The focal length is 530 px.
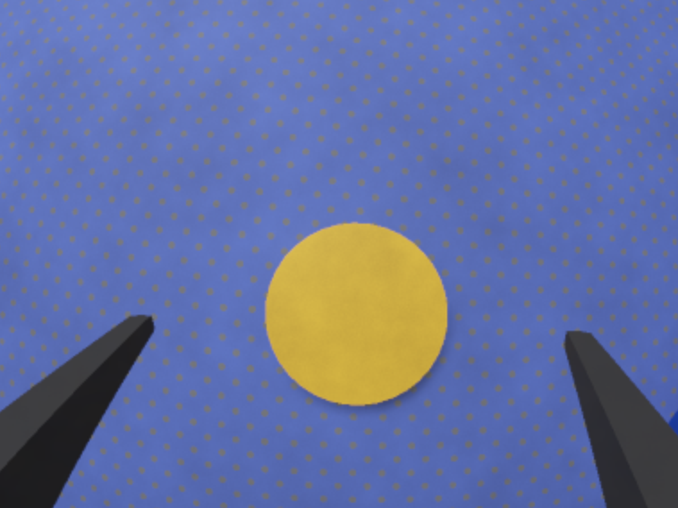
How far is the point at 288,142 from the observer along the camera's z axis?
0.959ft

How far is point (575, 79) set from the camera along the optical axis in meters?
0.298

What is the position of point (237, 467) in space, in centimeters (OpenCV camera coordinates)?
(-5.8, 11.6, 27.4)

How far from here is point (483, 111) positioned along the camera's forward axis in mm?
295

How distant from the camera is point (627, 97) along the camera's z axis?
297mm

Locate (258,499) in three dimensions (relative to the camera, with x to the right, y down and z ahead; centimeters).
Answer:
(-4.7, 13.5, 27.2)

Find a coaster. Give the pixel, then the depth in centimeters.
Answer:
(356, 313), 27.9 centimeters

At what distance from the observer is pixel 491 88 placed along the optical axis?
11.68 inches

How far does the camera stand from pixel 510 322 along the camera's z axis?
0.283 m

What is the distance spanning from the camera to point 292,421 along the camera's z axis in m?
0.277

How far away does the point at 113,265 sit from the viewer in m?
0.285
